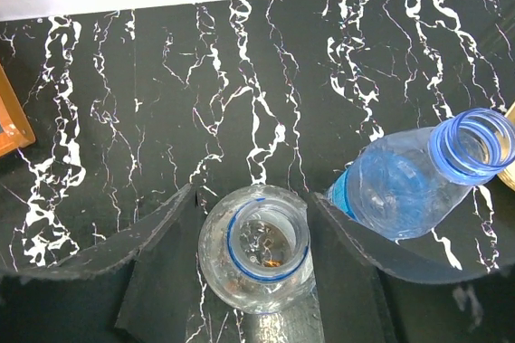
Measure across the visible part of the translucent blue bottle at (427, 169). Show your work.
Physical size ≈ 4.8 cm
Endpoints: (397, 133), (456, 205)
Size in pixels = √((456 - 397)² + (205 - 133)²) = 93 px
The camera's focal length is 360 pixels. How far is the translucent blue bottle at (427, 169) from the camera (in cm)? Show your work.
Depth = focal length × physical size / size in pixels = 360 × 4.8 / 93 = 18.6 cm
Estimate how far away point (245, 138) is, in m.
0.382
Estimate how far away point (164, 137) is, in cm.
38.0
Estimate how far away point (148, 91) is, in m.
0.396
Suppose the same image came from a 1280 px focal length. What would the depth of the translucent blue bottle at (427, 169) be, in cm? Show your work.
Depth = focal length × physical size / size in pixels = 1280 × 4.8 / 93 = 66.1 cm
